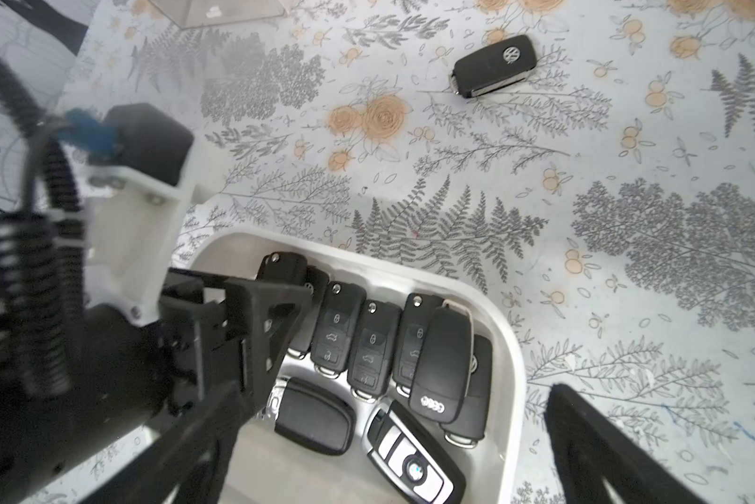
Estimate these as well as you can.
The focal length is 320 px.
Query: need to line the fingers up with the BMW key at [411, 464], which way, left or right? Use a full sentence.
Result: The side of the gripper that the BMW key at [411, 464] is on is the right.
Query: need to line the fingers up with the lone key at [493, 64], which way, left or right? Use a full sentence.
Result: The side of the gripper that the lone key at [493, 64] is on is the right.
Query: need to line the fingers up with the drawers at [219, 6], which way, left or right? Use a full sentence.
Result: The side of the gripper that the drawers at [219, 6] is on is the left.
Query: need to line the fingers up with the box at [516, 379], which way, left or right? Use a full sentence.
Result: The side of the gripper that the box at [516, 379] is on is the right.
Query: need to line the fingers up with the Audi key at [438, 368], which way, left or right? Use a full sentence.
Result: The side of the gripper that the Audi key at [438, 368] is on is the right.
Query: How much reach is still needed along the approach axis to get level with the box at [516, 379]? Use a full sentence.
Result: The forward distance from the fingertips along the approach axis to the box at [516, 379] is 5.4 cm.
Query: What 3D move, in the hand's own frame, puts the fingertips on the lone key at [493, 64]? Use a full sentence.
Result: Measured from the fingertips in gripper coordinates, the lone key at [493, 64] lies 8.0 cm to the right, 7.9 cm up and 22.3 cm forward.
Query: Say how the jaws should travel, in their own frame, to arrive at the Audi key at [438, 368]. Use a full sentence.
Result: The fingertips will meet the Audi key at [438, 368] after a gripper-frame move of 2.9 cm to the right, 8.4 cm down and 8.2 cm forward.
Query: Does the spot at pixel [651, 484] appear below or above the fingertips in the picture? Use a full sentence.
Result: In the picture, the spot at pixel [651, 484] is below the fingertips.
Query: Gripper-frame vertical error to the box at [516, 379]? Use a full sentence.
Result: The gripper's vertical error to the box at [516, 379], expressed in its own frame, is 5.7 cm down.
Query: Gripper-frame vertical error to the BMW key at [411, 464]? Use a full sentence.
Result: The up/down offset of the BMW key at [411, 464] from the tool axis, in gripper coordinates, is 14.7 cm down.
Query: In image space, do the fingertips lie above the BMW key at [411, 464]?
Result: Yes.
